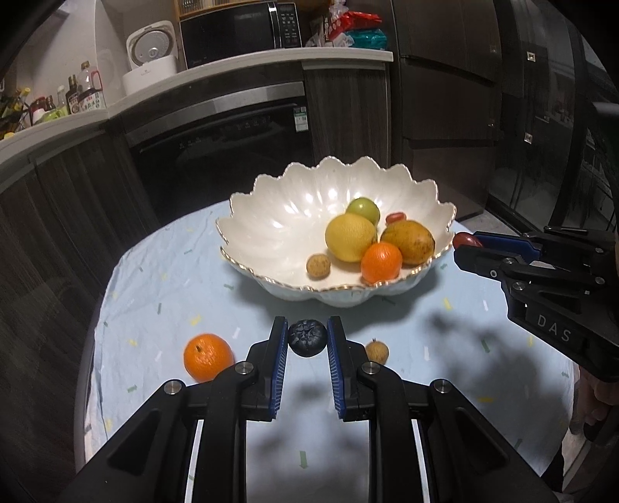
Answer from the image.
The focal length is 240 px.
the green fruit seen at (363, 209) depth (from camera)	28.4 cm
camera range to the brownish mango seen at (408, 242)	23.2 cm
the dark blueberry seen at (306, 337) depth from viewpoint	11.4 cm
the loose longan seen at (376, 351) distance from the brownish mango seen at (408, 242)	11.8 cm
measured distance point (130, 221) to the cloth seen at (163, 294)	49.1 cm
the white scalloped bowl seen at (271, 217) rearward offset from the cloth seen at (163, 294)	6.8 cm
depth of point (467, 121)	73.5 cm
